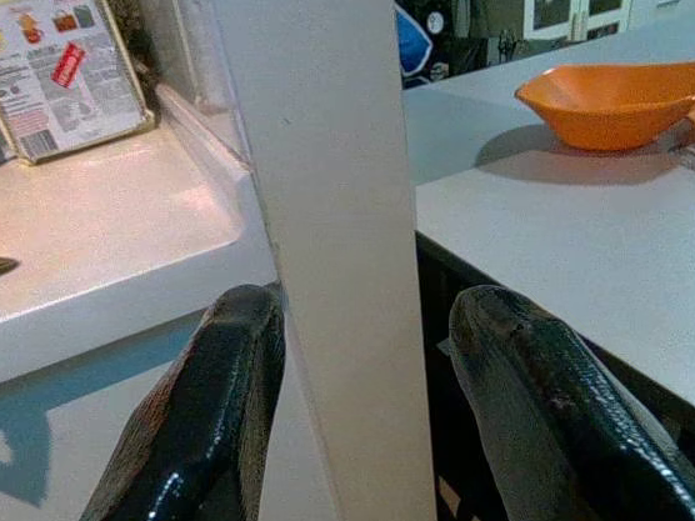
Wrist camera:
Judge whether the spot at (330, 441) lies more than 30 in away from the camera. Answer yes or no.
no
Judge whether the spot at (365, 15) lies more than 5 in away from the camera. Answer yes or no.
yes
Judge whether the spot at (196, 301) lies more than 25 in away from the camera. Answer yes or no.
no
Judge whether the spot at (196, 16) lies more than 4.7 in away from the camera. Answer yes or no.
yes
Judge whether the spot at (639, 359) lies more than 5 in away from the camera. Answer yes or no.
yes
Judge whether the spot at (0, 322) lies more than 4.2 in away from the camera. Answer yes or no.
yes
What distance separates the spot at (233, 302) from the camera?
about 3.6 in
